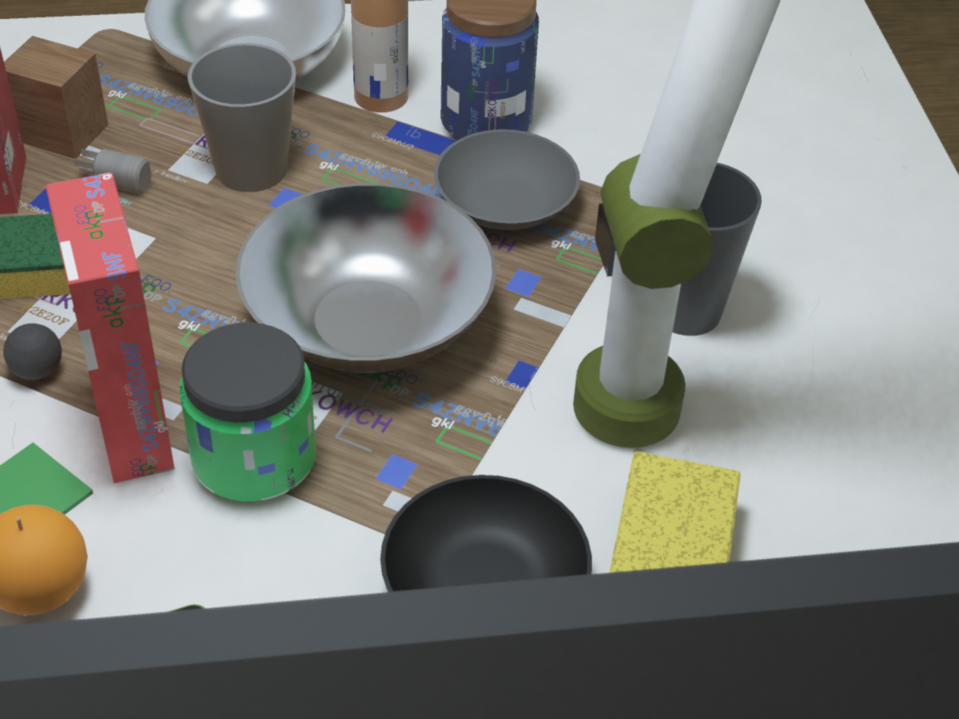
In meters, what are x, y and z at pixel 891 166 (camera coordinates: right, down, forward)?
(0.347, -0.163, 1.269)

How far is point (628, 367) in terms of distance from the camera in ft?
3.30

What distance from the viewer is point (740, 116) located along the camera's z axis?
1.31 m

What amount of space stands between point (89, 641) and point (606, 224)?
0.74 m

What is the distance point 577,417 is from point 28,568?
382 mm

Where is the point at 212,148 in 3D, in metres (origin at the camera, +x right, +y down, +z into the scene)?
(-0.211, -0.167, 1.193)

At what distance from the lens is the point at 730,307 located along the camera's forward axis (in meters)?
1.15

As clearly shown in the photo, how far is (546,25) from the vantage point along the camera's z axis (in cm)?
139.7

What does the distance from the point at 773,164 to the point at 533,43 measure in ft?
0.75

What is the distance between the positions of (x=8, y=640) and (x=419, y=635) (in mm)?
127

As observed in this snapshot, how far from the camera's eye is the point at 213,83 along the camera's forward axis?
1.20m

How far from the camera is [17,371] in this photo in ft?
3.44

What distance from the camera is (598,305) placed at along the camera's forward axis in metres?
1.14

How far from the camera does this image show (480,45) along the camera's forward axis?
1.19 m

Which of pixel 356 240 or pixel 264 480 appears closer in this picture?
pixel 264 480

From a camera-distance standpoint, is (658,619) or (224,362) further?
(224,362)

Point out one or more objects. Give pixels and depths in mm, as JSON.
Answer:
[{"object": "charger", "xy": [122, 167], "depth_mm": 1192}, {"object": "bowl", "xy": [507, 178], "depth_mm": 1234}]

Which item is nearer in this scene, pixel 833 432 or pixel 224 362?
pixel 224 362
